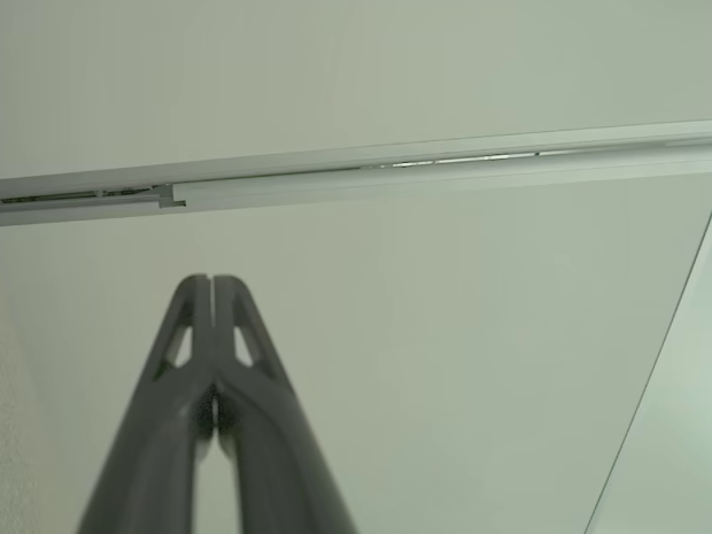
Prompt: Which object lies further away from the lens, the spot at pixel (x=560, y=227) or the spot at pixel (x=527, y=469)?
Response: The spot at pixel (x=527, y=469).

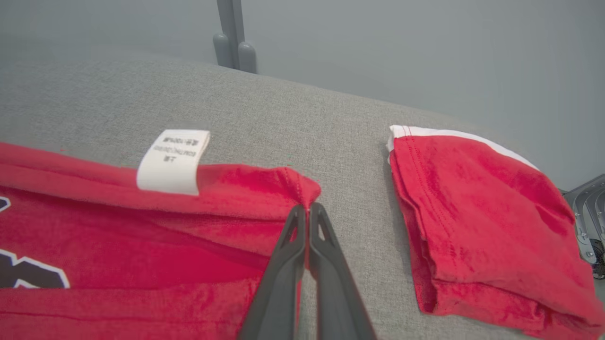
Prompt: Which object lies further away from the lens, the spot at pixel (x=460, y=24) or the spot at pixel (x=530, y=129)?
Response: The spot at pixel (x=530, y=129).

